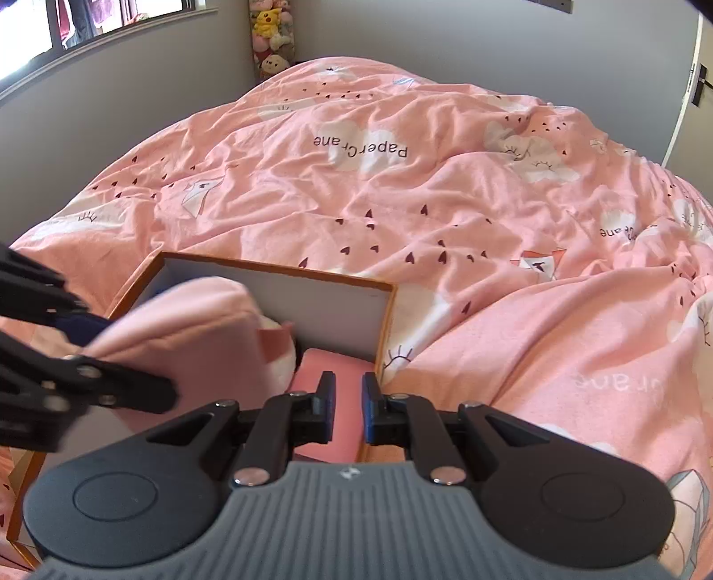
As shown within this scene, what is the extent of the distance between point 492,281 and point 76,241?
54.3 centimetres

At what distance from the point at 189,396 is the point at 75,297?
0.08 m

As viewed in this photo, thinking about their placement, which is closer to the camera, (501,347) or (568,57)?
(501,347)

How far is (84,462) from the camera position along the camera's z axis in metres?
0.04

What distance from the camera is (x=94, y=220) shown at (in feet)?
1.34

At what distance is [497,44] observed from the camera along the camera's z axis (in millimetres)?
1297

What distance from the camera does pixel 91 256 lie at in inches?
13.74

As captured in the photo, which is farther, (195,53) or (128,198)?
(195,53)

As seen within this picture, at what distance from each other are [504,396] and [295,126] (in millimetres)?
562

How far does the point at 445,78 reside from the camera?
61.79 inches

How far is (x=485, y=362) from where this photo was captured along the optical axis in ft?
0.85

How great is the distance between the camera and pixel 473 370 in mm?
265

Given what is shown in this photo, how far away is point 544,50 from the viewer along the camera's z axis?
1.19 meters

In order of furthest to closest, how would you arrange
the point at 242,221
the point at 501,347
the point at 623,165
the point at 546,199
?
the point at 623,165 → the point at 546,199 → the point at 242,221 → the point at 501,347

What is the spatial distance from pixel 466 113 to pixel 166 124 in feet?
5.28

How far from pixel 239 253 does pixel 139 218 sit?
198mm

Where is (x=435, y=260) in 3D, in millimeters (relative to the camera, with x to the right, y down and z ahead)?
(85, -32, 356)

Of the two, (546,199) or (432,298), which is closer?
(432,298)

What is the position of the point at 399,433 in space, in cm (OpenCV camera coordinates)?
(1.3, 4.2, 9.1)

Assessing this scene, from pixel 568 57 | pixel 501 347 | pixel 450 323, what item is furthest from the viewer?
pixel 568 57

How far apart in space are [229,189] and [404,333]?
1.148 ft

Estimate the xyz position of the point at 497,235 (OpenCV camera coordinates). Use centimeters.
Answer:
(19.0, -7.4, 42.1)

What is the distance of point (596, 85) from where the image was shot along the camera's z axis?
115.4cm
